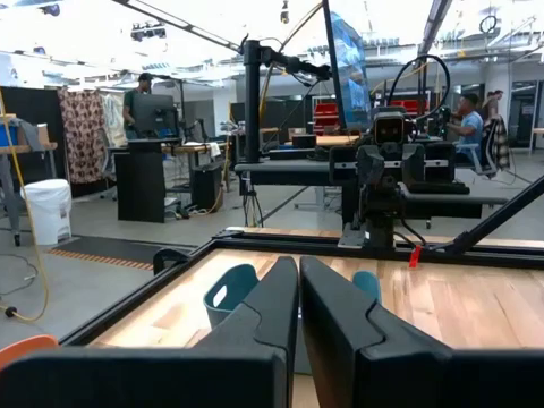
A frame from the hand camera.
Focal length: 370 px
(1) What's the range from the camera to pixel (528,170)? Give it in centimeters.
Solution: 470.3 cm.
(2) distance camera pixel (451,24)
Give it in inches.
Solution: 191.4 in.
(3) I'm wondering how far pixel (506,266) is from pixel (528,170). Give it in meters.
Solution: 4.953 m.
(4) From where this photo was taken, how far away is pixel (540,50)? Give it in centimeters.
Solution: 485.1 cm.
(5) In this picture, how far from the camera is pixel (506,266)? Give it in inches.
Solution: 26.7 in.
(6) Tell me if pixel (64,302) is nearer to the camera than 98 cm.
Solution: No.
